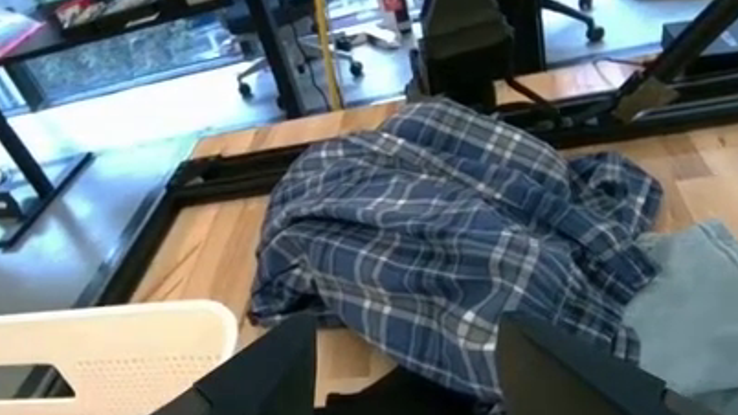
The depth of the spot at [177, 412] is 7cm.
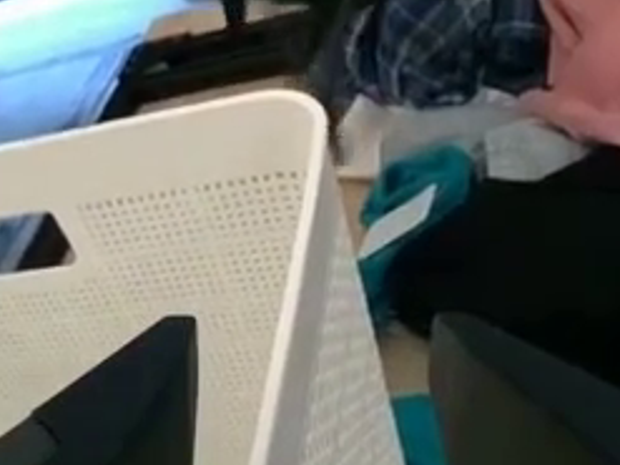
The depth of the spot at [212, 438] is 32cm.
